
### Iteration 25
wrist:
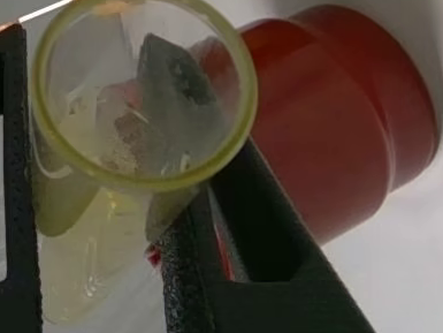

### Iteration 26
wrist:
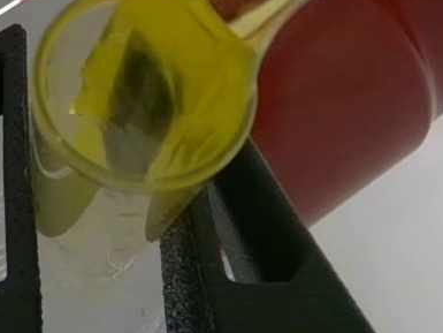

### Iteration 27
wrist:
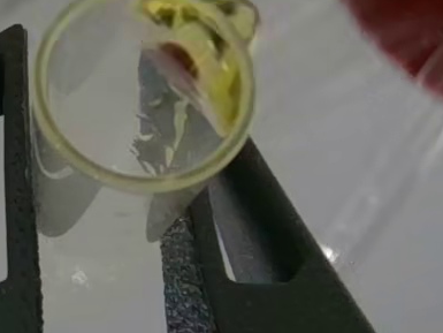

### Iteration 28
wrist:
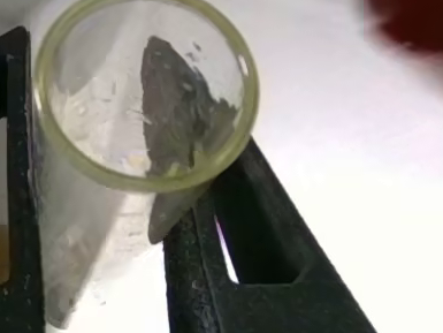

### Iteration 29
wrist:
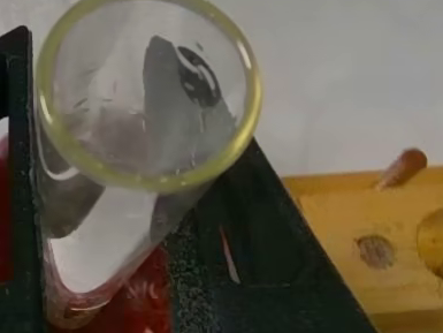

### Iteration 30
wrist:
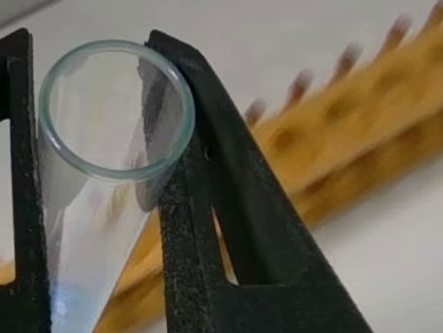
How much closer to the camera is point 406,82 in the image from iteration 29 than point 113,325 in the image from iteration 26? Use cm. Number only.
10.5
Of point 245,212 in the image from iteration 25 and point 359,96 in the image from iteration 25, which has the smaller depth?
point 245,212 in the image from iteration 25
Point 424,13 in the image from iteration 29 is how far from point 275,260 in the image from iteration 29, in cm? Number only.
29.7
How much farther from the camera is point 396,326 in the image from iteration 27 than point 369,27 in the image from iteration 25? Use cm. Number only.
29.0
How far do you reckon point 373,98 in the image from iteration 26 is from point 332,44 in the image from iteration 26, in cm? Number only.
1.9
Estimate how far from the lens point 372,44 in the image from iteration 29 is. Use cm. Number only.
35.8
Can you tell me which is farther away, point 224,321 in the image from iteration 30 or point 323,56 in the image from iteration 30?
point 323,56 in the image from iteration 30
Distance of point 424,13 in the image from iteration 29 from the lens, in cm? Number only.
36.6
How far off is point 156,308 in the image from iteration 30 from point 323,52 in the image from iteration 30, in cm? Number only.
19.6
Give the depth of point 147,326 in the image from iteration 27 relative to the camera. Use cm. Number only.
48.8
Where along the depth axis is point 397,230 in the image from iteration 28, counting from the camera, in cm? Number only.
43.7
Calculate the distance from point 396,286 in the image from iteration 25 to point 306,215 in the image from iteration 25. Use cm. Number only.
10.6
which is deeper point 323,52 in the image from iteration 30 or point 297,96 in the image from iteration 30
point 323,52 in the image from iteration 30
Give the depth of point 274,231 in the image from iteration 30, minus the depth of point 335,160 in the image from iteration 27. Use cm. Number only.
-40.6
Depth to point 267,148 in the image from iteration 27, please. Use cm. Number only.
48.2
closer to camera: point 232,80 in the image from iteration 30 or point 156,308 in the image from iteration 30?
point 156,308 in the image from iteration 30
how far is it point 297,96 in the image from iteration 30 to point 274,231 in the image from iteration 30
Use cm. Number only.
29.9
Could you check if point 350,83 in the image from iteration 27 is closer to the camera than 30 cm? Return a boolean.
False
